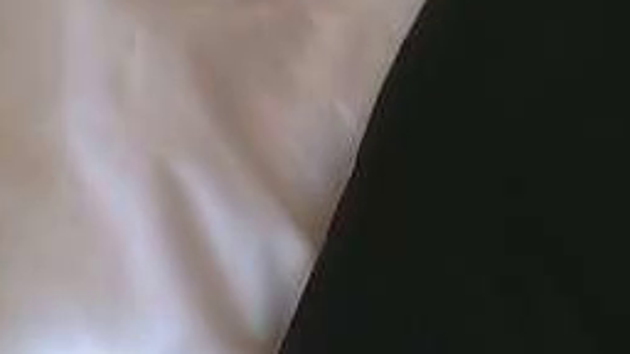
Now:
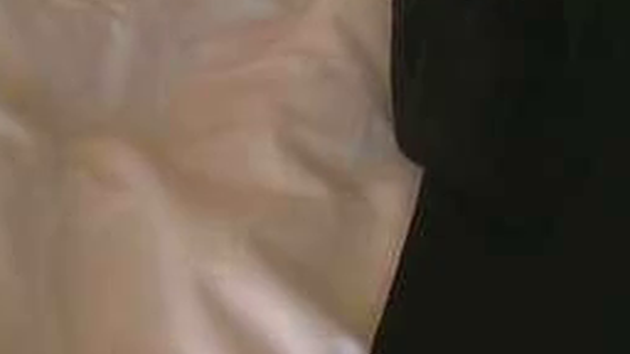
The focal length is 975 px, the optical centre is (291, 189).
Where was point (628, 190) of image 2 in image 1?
[572, 87]
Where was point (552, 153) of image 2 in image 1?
[508, 28]
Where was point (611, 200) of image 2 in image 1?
[553, 93]
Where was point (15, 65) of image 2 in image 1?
out of view
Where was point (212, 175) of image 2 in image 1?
out of view
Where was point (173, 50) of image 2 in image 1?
out of view
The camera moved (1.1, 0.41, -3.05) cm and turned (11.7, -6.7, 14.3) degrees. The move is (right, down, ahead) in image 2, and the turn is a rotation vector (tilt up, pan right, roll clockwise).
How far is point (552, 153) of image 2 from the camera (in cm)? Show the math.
Match in image 1: (508, 28)
Lens distortion: small
With the camera's turn undone = (508, 28) rotated by (-11.7, 6.7, -14.3) degrees = (602, 161)
Parallax in x = 602 − 552 = 50 px
Pixels from centre = 602 − 291 = 311 px
Depth = (focal length × move right − pixels from centre × move ahead) ÷ parallax = (975 × 1.1 − 311 × (-3.05)) ÷ 50 = (1072.5 − (-948.55)) ÷ 50 = 2021.05 ÷ 50 = 40.4 cm
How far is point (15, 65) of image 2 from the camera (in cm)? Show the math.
Match in image 1: out of view, so can't triangulate
Depth ≈ 40.2 cm
